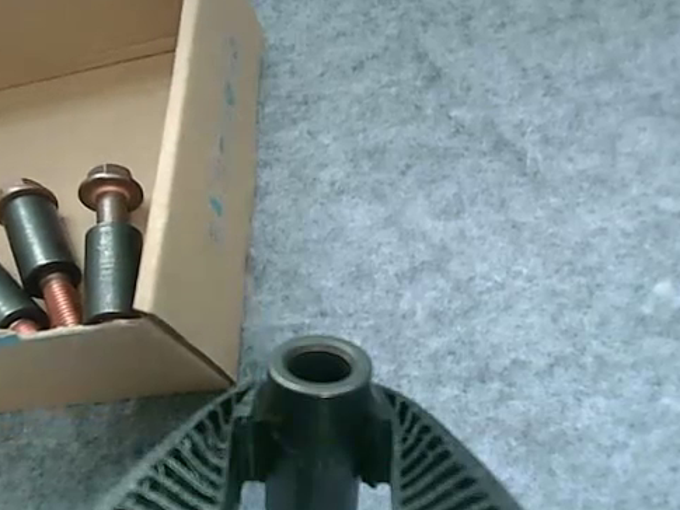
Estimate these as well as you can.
Q: Find the distance between the black sleeve seen at column 311, row 481 and the camera. (in inches) Format: JSON
A: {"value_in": 4.4}
Q: How far does the box seen at column 205, row 153 sit from the black sleeve seen at column 311, row 481? (in inches) Format: JSON
A: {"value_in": 4.1}
Q: How far is the spot at pixel column 446, row 481 from where the picture was taken? (in inches) Format: JSON
A: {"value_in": 3.7}
Q: Estimate the distance from the camera to the box seen at column 205, row 153. (in inches) Format: JSON
A: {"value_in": 7.2}
Q: am i right that the spot at pixel column 52, row 381 is further from camera than the spot at pixel column 96, row 34
Format: JSON
A: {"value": false}
Q: Distance, the spot at pixel column 52, row 381 to the spot at pixel column 502, row 414? (in inches) Format: JSON
A: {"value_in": 4.8}
Q: how far away is the spot at pixel column 468, row 419 from the camera in this shot
(in inches) Format: JSON
A: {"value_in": 6.3}
